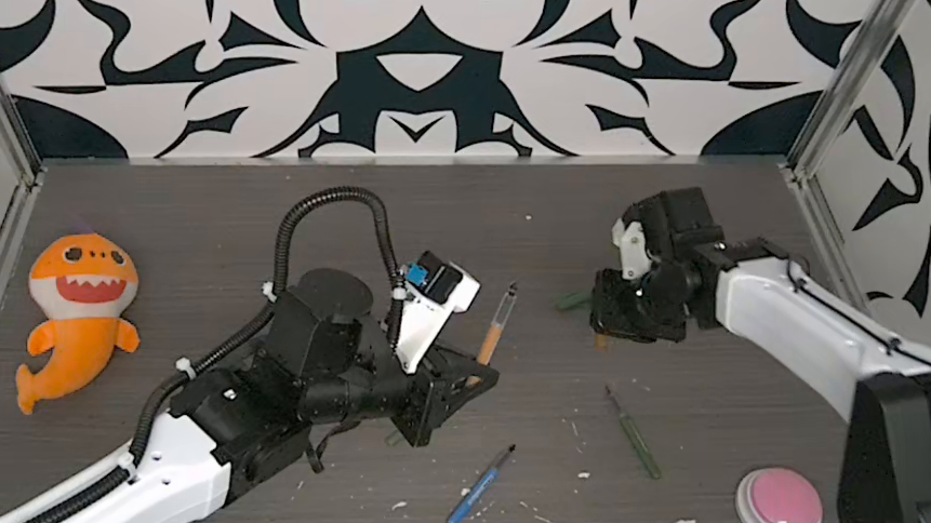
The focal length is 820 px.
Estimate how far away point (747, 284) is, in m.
0.667
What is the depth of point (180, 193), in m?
1.268
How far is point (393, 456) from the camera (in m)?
0.945
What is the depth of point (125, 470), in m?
0.498
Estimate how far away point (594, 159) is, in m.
1.272
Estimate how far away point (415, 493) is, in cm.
91.3
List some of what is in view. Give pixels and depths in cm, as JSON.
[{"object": "orange shark plush toy", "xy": [83, 286], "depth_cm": 98.9}, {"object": "blue pen", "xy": [470, 501], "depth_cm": 90.0}]
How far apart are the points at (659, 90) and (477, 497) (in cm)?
66.0
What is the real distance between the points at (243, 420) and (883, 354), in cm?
42.9
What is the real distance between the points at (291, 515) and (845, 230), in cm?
90.0
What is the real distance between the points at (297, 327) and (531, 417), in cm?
49.5
